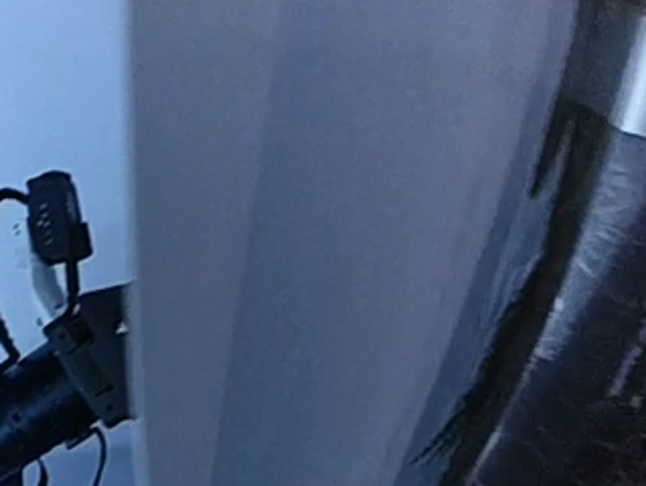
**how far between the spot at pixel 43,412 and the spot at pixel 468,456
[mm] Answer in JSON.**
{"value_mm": 234}

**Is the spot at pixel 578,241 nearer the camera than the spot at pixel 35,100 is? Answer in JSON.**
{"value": true}

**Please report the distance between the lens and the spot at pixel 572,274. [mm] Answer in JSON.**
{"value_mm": 318}

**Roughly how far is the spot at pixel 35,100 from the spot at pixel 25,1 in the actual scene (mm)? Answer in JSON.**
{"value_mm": 96}

